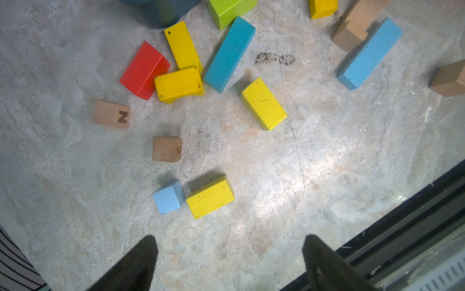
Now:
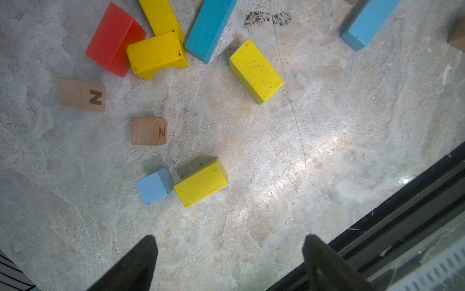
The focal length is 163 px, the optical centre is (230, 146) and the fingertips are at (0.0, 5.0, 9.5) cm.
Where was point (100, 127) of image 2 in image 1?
[123, 141]
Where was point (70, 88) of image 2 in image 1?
[103, 109]
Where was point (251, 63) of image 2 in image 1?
[260, 97]
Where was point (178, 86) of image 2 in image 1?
[194, 110]
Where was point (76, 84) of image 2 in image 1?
[108, 106]
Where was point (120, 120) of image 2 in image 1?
[141, 137]
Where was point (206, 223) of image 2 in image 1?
[211, 234]
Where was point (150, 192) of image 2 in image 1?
[165, 204]
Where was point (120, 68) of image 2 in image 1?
[146, 93]
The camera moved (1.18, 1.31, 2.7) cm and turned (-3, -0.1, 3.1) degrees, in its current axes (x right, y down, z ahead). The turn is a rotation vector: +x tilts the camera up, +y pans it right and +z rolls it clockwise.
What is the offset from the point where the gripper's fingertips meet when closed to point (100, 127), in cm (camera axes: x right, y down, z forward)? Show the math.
Same point in image 1: (123, 141)
Lens distortion: small
Corrected for the turn = (123, 141) rotated by (3, 0.1, -3.1) degrees = (123, 138)
Shift in x = 123 − 100 = 23 px
Pixels from centre = 123 − 230 = -107 px
Depth = (focal length × move right − pixels from centre × move ahead) / shift = (163 × 1.18 − (-107) × 2.7) / 23 = (192.34 − (-288.9)) / 23 = 481.24 / 23 = 20.9 cm
Right of the camera = (x − centre x) × depth / focal length = (100 − 230) × 20.9 / 163 = -16.7 cm
Down from the camera = (y − centre y) × depth / focal length = (127 − 146) × 20.9 / 163 = -2.4 cm
Offset = (right, down, depth) − fingertips = (-16.7, -2.4, 20.9) − (0.0, 5.0, 9.5) = (-16.7, -7.4, 11.4) cm
Between the fingers? no
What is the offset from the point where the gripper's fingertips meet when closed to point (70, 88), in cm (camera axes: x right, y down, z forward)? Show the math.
Same point in image 1: (103, 109)
Lens distortion: small
Corrected for the turn = (103, 109) rotated by (3, 0.1, -3.1) degrees = (100, 107)
Shift in x = 100 − 70 = 30 px
Pixels from centre = 100 − 230 = -130 px
Depth = (focal length × move right − pixels from centre × move ahead) / shift = (163 × 1.18 − (-130) × 2.7) / 30 = (192.34 − (-351)) / 30 = 543.34 / 30 = 18.1 cm
Right of the camera ≈ -17.7 cm
Down from the camera ≈ -6.1 cm
Offset = (right, down, depth) − fingertips = (-17.7, -6.1, 18.1) − (0.0, 5.0, 9.5) = (-17.7, -11.1, 8.6) cm
Between the fingers? no
